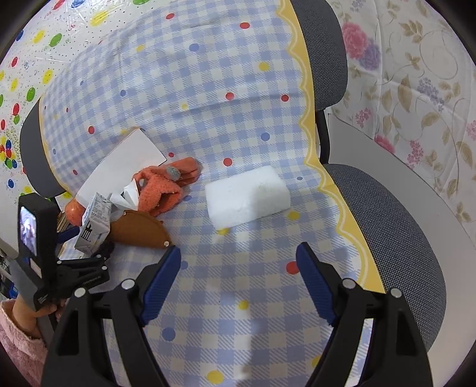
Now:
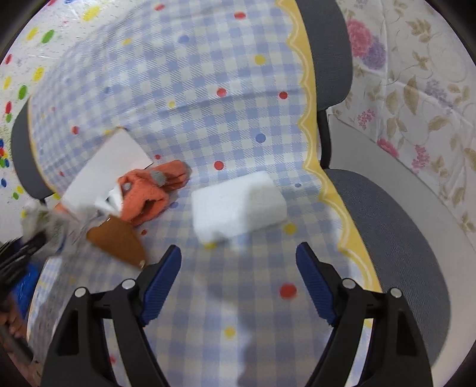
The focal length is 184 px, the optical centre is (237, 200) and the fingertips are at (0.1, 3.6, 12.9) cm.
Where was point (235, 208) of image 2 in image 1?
[243, 199]
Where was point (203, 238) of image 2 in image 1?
[215, 225]
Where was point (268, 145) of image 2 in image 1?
[272, 142]
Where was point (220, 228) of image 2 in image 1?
[230, 217]
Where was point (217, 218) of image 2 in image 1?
[227, 208]
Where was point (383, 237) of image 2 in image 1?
[377, 221]
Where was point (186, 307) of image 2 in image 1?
[203, 286]
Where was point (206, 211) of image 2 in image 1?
[217, 203]
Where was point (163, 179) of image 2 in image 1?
[178, 174]
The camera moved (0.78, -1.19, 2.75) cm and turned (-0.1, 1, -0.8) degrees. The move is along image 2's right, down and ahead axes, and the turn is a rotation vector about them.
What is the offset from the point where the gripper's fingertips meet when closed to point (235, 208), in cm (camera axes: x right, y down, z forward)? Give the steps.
In image 1: (243, 199)
Lens distortion: too large to triangulate
Depth by eye ≈ 19.7 cm
Right of the camera = (x − centre x) × depth / focal length = (235 − 237) × 19.7 / 184 = -0.2 cm
Down from the camera = (y − centre y) × depth / focal length = (208 − 200) × 19.7 / 184 = 0.9 cm
Offset = (right, down, depth) − fingertips = (-0.2, 0.9, 19.7) − (0.1, 3.6, 12.9) = (-0.3, -2.7, 6.8) cm
Would the fingertips close on that exact spot? no
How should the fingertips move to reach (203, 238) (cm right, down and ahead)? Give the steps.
In image 1: (215, 225)
Lens distortion: small
With the camera's turn undone = (215, 225) rotated by (0.1, -1, 0.8) degrees = (211, 224)
Parallax in y = 224 − 238 = -14 px
Pixels from centre = 224 − 200 = 24 px
Depth = (focal length × move down − pixels from centre × move ahead) / parallax = (184 × (-1.19) − 24 × 2.75) / (-14) = (-218.96 − 66) / (-14) = -284.96 / (-14) = 20.4 cm
Right of the camera ≈ -3.9 cm
Down from the camera ≈ 4.3 cm
Offset = (right, down, depth) − fingertips = (-3.9, 4.3, 20.4) − (0.1, 3.6, 12.9) = (-4.0, 0.7, 7.5) cm
Would the fingertips close on that exact spot? no
